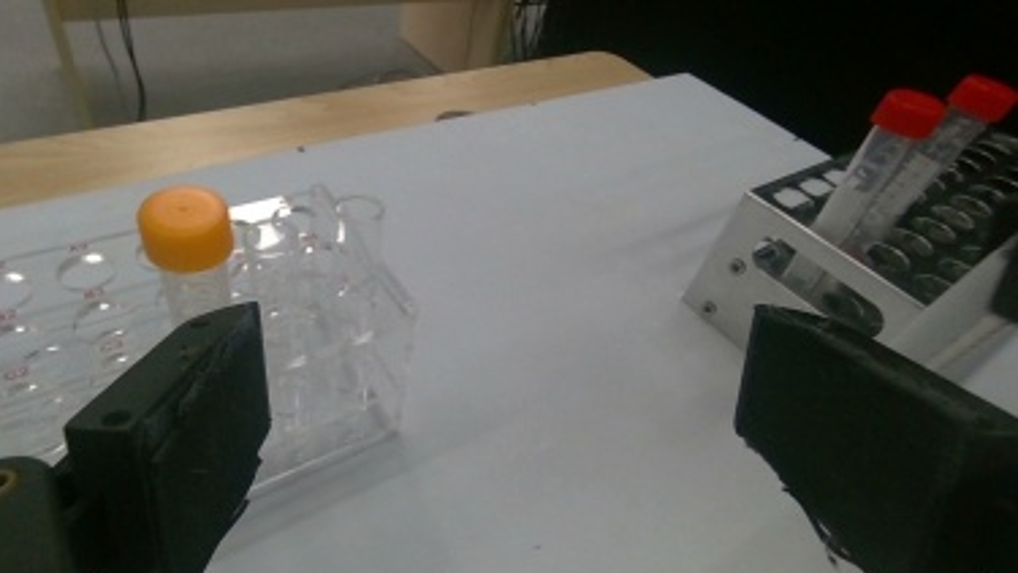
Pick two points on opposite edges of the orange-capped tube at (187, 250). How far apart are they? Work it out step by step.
Real span ≈ 1.9 cm
Opposite edges: (153, 261), (231, 238)
Span in the image = sqrt((231 - 153)^2 + (261 - 238)^2) = 81 px
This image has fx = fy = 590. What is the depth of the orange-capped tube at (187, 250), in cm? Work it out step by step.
Depth = focal length * real span / span in the image = 590 * 1.9 / 81 = 13.8 cm
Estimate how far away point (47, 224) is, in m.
0.30
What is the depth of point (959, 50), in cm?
77.9
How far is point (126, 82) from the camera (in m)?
1.68
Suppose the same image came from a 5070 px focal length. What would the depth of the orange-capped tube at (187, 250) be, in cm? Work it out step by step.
Depth = focal length * real span / span in the image = 5070 * 1.9 / 81 = 118.9 cm
